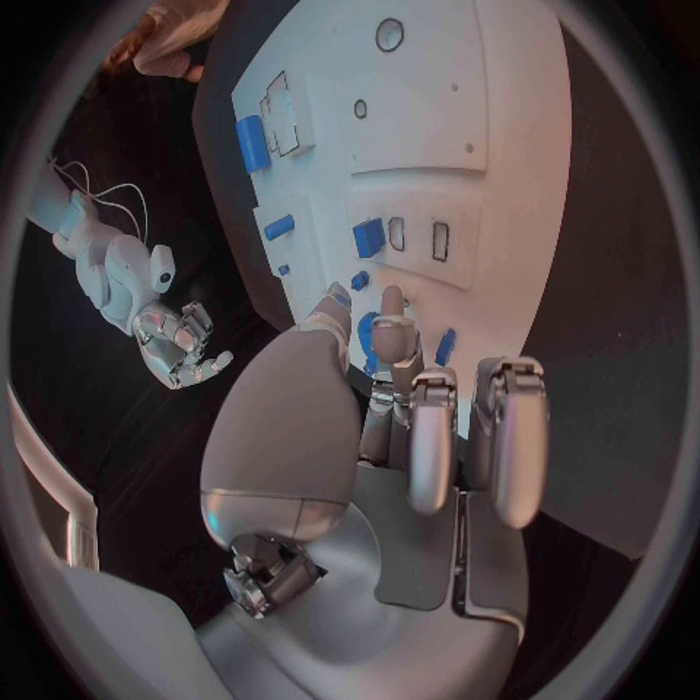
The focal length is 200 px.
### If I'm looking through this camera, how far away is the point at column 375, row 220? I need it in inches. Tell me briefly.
Estimated at 5.8 inches.

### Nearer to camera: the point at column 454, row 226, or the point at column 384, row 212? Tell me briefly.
The point at column 454, row 226, it seems.

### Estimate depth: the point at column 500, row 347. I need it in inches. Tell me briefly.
Somewhere near 5.5 inches.

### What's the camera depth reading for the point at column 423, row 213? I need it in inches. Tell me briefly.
It's roughly 5.0 inches from the lens.

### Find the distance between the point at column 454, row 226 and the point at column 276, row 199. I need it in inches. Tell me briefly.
Somewhere around 8.8 inches.

